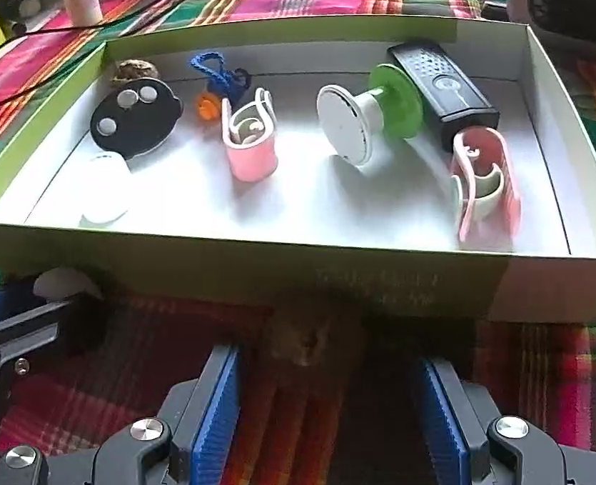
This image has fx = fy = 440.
measured depth of the spot at [45, 377]: 14 centimeters.
farther object (the spot at [379, 111] | the spot at [587, 246]): The spot at [379, 111].
the spot at [255, 372] distance to camera: 13 centimeters.
camera range to the spot at [265, 106]: 19 centimeters.
